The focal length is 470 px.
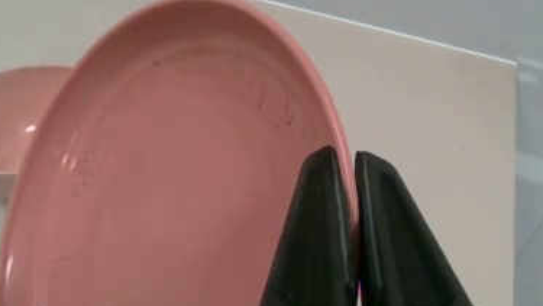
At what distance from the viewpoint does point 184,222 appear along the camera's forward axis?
0.611ft

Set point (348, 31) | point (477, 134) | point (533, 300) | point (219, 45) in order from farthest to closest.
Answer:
point (533, 300) → point (348, 31) → point (477, 134) → point (219, 45)

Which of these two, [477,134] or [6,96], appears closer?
[6,96]

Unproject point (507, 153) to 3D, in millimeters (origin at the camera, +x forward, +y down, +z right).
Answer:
(554, 0, 286)

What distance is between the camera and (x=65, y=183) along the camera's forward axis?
0.729ft

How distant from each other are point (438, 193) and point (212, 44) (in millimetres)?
390

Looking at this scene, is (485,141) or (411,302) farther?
(485,141)

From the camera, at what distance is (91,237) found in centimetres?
21.3

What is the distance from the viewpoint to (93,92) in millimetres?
214

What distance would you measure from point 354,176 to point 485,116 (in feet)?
1.863

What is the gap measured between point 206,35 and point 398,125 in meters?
0.450

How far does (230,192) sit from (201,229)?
0.019 m

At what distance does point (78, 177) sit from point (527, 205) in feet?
2.736

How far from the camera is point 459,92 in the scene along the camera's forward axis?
25.77 inches

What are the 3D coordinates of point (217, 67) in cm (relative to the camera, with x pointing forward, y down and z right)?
(18.3, -3.2, -2.0)

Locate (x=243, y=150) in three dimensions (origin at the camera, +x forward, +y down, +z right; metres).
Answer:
(0.173, -0.001, -0.010)

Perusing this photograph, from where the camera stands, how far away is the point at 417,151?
55.8 centimetres

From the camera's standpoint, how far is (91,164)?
8.64 inches

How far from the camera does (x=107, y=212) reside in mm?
212

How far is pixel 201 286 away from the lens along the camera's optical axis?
172 millimetres

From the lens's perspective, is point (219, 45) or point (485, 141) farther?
point (485, 141)

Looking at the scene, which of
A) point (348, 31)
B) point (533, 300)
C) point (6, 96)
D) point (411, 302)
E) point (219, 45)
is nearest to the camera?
point (411, 302)

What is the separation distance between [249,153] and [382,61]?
0.568 m
